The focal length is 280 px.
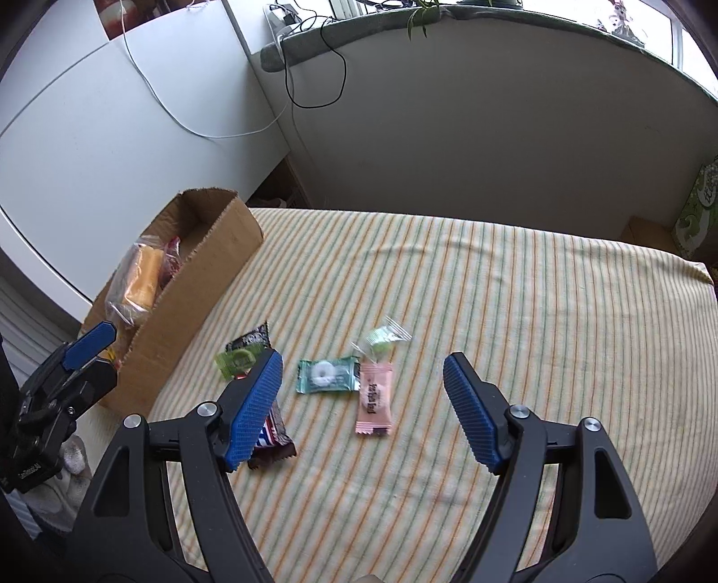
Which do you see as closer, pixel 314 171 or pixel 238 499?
pixel 238 499

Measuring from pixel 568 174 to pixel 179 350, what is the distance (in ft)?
2.43

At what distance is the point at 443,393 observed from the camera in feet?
0.53

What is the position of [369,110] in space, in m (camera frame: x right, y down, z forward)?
(0.021, -0.381, 0.525)

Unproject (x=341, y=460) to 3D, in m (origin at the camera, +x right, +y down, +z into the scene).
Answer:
(-0.012, 0.113, 0.151)

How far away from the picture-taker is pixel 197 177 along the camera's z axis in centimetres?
47.0

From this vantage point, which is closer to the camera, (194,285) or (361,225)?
(194,285)

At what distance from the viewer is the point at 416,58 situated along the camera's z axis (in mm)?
392

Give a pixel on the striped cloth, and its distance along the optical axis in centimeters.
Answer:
[515,337], 16.7 centimeters

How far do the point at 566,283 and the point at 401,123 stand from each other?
1.651ft

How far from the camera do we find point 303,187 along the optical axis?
0.80 m

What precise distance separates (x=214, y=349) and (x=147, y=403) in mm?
99

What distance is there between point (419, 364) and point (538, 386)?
0.08 metres

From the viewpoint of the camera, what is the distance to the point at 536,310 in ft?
0.56

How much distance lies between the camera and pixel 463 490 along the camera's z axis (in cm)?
12.1

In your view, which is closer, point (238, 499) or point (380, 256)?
point (238, 499)

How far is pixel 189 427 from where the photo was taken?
6.1 cm

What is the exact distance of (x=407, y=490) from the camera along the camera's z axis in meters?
0.13
